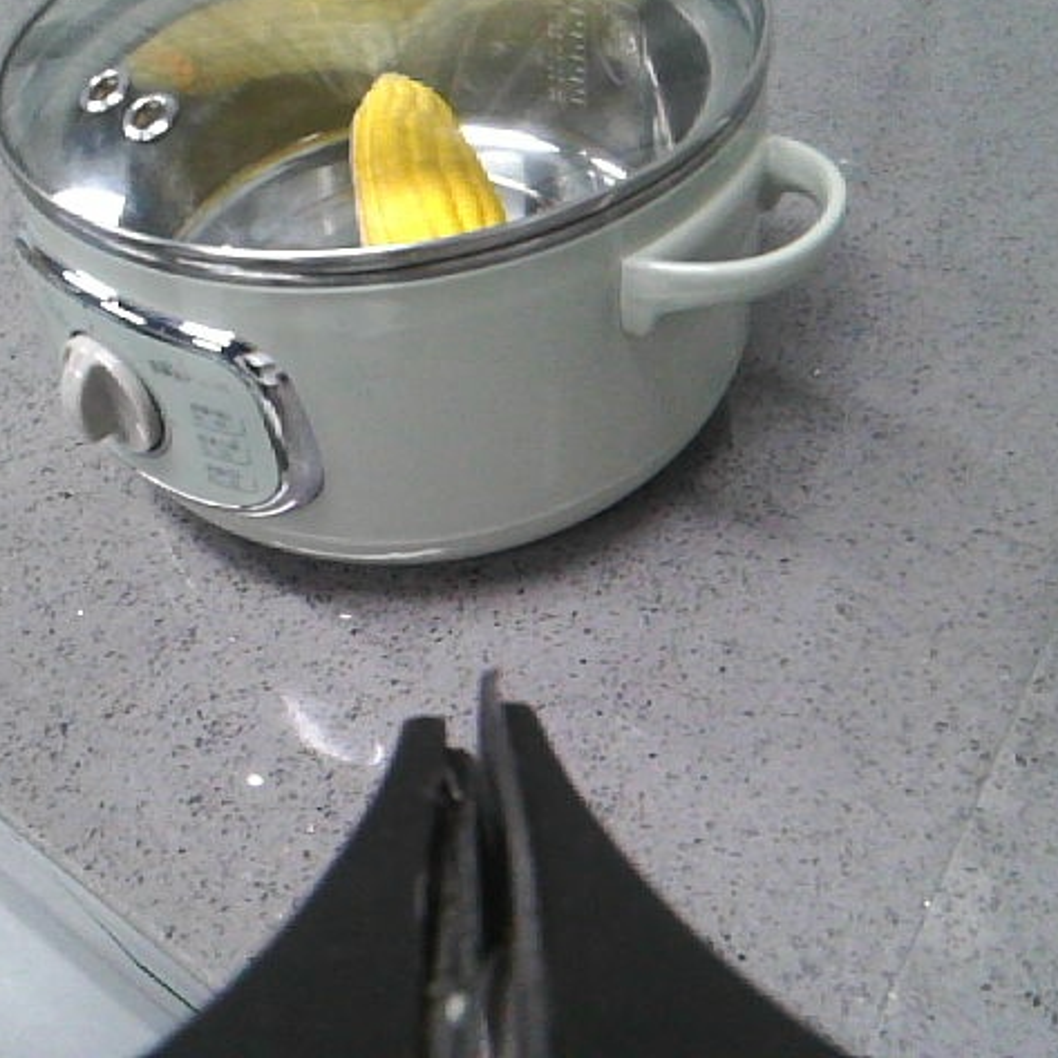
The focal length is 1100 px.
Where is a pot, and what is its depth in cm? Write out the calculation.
Pixel: (459, 412)
Edges: (32, 274), (804, 274)
Span in the image = 804 - 32 = 772 px
Actual span ~ 21.5 cm
Distance from the camera = focal length * actual span / span in the image = 1100 * 21.5 / 772 = 30.6 cm
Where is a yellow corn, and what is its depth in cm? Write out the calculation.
Pixel: (419, 173)
Edges: (352, 168), (471, 144)
Span in the image = sqrt((471 - 352)**2 + (168 - 144)**2) = 121 px
Actual span ~ 4.3 cm
Distance from the camera = focal length * actual span / span in the image = 1100 * 4.3 / 121 = 39.1 cm
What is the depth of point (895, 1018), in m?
0.276
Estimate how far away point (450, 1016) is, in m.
0.073
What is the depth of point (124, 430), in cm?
32.6
